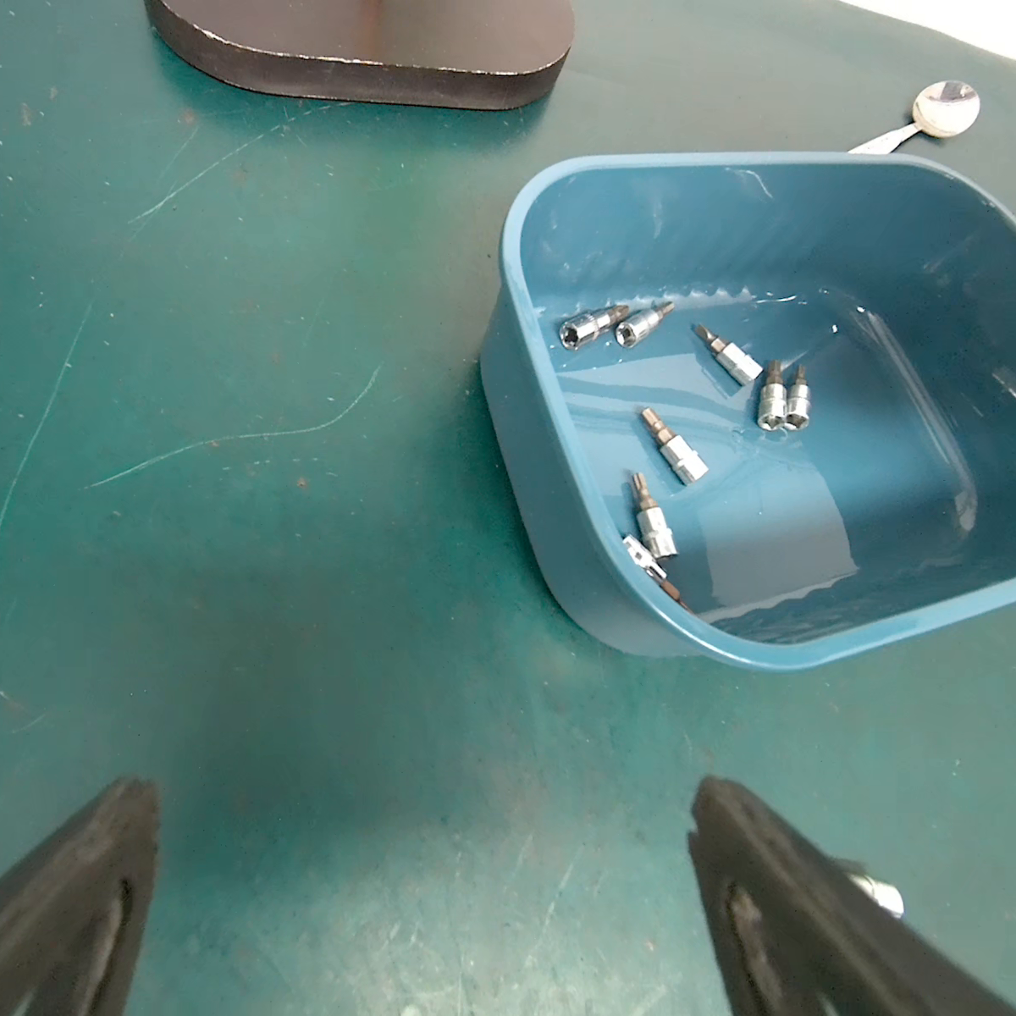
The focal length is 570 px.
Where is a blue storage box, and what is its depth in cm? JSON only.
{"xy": [963, 484], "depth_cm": 25.4}
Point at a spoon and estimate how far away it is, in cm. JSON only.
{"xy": [946, 103], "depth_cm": 37.1}
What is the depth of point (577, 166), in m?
0.189
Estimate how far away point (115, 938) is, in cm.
8.5
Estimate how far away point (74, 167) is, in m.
0.227
